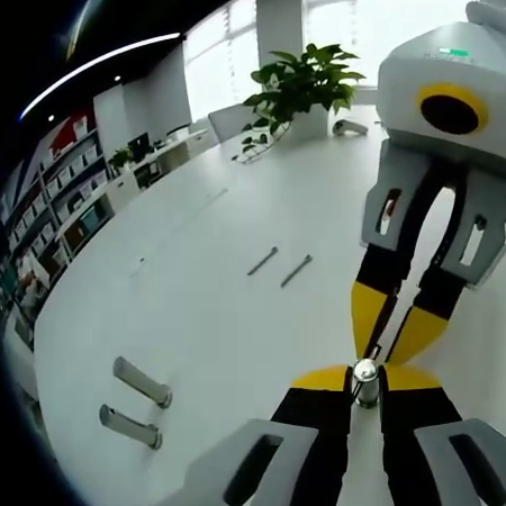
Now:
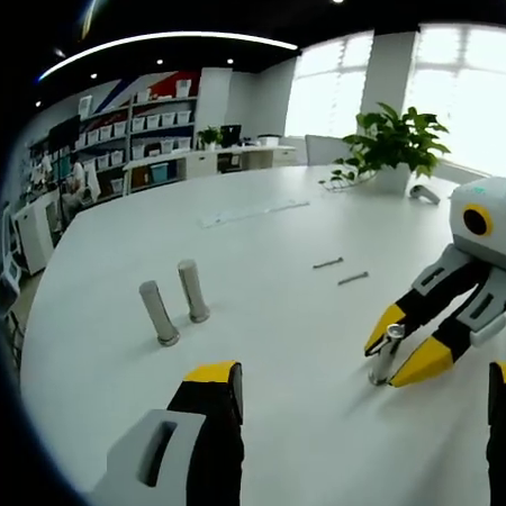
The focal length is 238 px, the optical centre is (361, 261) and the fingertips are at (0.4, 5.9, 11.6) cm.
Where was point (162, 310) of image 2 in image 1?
[128, 421]
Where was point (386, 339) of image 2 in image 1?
[358, 383]
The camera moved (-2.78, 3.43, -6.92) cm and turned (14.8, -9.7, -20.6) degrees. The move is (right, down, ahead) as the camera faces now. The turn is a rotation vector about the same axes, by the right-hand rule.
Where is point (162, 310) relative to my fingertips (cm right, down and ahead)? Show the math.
Same point in image 1: (128, 421)
Lens distortion: too large to triangulate
Depth by eye ≈ 15.8 cm
Right of the camera ≈ -18.3 cm
Down from the camera ≈ 4.5 cm
From the fingertips = (right, down, depth) − fingertips = (-18.3, 4.5, 15.8) − (0.4, 5.9, 11.6) = (-18.7, -1.4, 4.2) cm
Between the fingers? no
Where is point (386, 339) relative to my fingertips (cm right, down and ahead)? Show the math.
Same point in image 1: (358, 383)
Lens distortion: large, but it mostly cancels out here
With the camera's turn undone = (358, 383) rotated by (-14.8, 9.7, 20.6) degrees = (338, 469)
Parallax in y = 469 − 339 = 130 px
Pixels from centre = 469 − 261 = 208 px
Depth = (focal length × move down − pixels from centre × move ahead) / parallax = (238 × 3.43 − 208 × (-6.92)) / 130 = (816.34 − (-1439.36)) / 130 = 2255.7 / 130 = 17.4 cm
Right of the camera ≈ 1.9 cm
Down from the camera ≈ 5.9 cm
From the fingertips = (right, down, depth) − fingertips = (1.9, 5.9, 17.4) − (0.4, 5.9, 11.6) = (1.5, 0.0, 5.8) cm
Between the fingers? no
